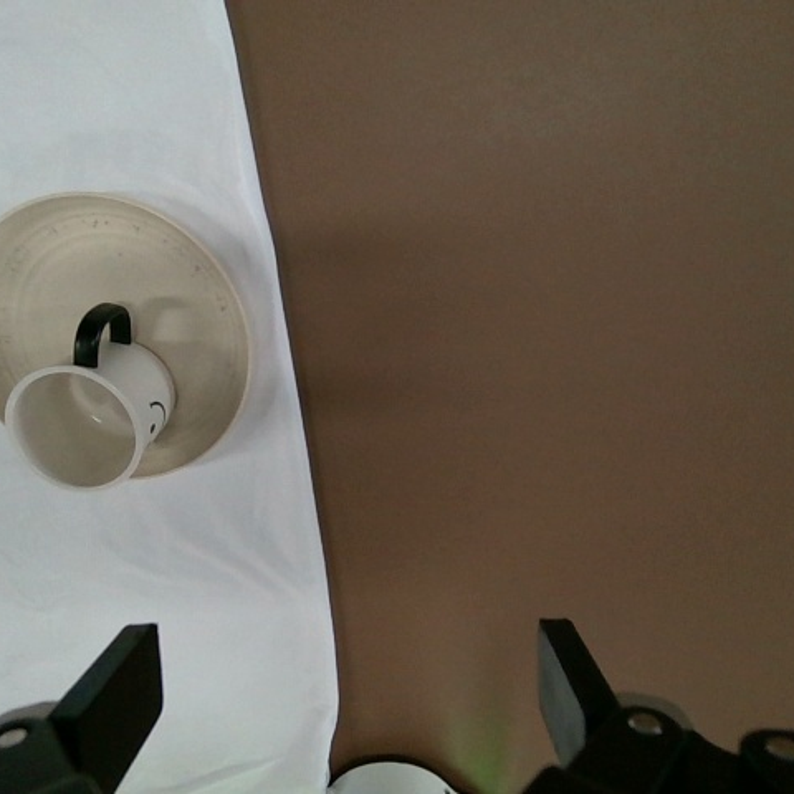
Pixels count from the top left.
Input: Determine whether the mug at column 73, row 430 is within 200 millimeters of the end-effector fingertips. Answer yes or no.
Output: No
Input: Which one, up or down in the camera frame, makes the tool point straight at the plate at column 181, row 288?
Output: Up
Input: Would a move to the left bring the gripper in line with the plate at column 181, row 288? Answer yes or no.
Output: Yes
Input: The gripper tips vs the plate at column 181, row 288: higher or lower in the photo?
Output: Lower
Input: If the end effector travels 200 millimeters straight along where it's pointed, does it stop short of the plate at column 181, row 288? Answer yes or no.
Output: Yes
